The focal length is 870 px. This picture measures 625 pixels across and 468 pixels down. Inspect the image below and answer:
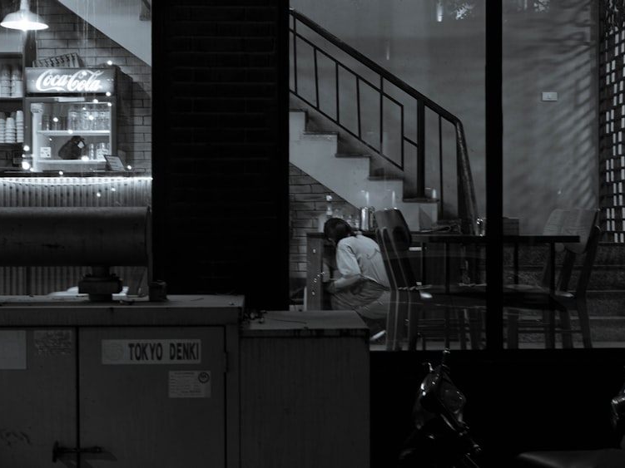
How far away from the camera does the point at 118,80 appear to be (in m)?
5.09

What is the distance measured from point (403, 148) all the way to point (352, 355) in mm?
2216

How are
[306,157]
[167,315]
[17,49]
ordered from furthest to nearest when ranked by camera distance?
[17,49] > [306,157] > [167,315]

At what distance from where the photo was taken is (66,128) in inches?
265

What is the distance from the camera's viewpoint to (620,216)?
5130 millimetres

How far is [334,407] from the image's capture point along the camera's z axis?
10.2ft

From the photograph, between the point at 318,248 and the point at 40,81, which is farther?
the point at 40,81

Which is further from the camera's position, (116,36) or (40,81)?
(40,81)

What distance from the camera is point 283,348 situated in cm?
312

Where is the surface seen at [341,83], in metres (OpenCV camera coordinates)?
(0.17, -0.88, 5.12)

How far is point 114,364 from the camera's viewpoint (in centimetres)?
297

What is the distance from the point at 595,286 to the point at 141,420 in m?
3.10

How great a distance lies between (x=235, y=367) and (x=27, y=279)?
7.41 ft

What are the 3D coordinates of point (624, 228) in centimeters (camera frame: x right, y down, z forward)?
(185, -3, 513)

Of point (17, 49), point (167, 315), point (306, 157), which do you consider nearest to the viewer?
point (167, 315)

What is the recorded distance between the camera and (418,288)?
5.08m

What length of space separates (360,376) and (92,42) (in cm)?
320

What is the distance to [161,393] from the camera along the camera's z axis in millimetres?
3001

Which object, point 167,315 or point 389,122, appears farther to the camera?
point 389,122

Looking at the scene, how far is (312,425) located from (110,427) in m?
0.70

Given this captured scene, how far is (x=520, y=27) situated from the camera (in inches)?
200

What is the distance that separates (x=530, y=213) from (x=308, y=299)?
4.54 feet

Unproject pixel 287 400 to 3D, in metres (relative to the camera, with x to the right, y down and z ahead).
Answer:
(-0.09, 0.60, 3.12)
